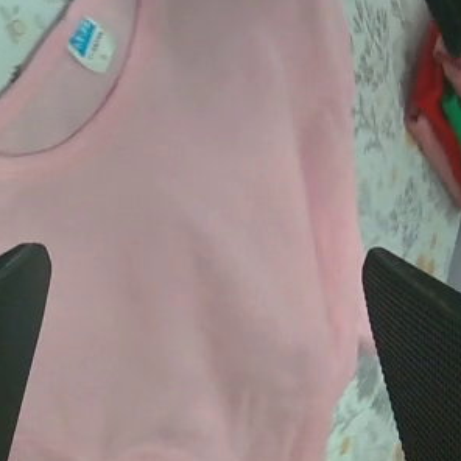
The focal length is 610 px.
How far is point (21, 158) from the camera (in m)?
0.316
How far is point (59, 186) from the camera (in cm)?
33.8
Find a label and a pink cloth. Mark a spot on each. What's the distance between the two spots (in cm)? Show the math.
Label: at (91, 45), depth ≈ 34.5 cm
Pink cloth: at (181, 175), depth ≈ 41.3 cm
Difference in the image plane ≈ 8.7 cm
Depth difference = 41.3 − 34.5 = 6.8 cm
Straight-line distance = √(difference in the image plane² + depth difference²) = √(8.7² + 6.8²) = 11.0 cm
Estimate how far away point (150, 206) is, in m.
0.394
